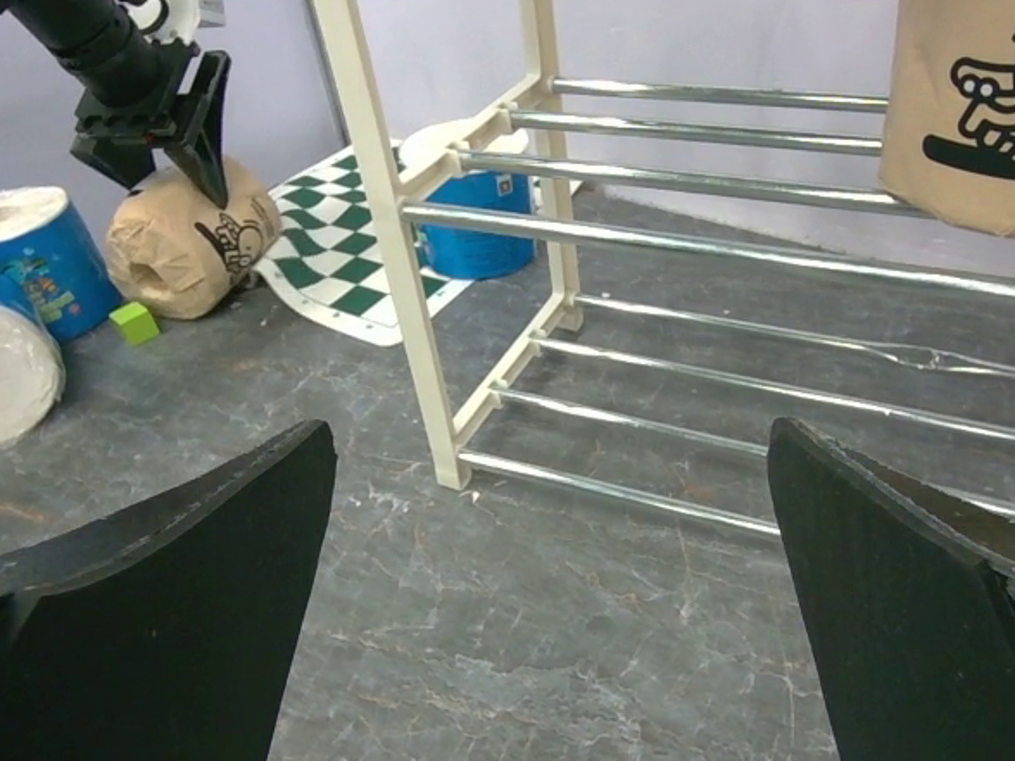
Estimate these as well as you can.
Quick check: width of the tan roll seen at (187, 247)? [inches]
It's about 5.8 in across.

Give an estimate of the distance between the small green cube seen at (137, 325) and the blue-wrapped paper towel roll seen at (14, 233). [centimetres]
Somewhere around 11.0 cm.

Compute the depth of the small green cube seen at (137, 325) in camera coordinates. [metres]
The small green cube seen at (137, 325) sits about 0.611 m away.

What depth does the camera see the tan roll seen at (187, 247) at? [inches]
23.7 in.

